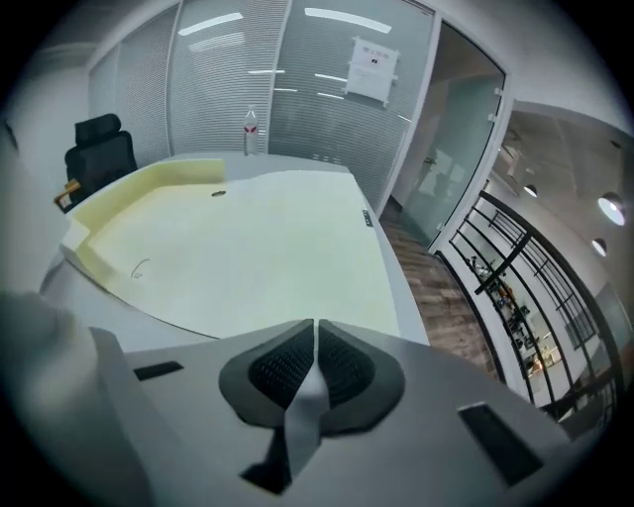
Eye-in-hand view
Find the real distance, not the image one, between the surface at [455, 263] and the surface at [410, 253]. In cm, please.
61.2
I need to know which is nearer the camera, the surface at [455, 275] or the surface at [430, 319].
surface at [430, 319]
How much is the distance from the surface at [455, 275] to the surface at [430, 319] (cm)?
85.5
Estimate the camera's range to the surface at [445, 309]. In cm, please.
104.9
By how much does the camera's distance to the surface at [410, 253] exceed its distance to the surface at [327, 111] (cm)?
69.1
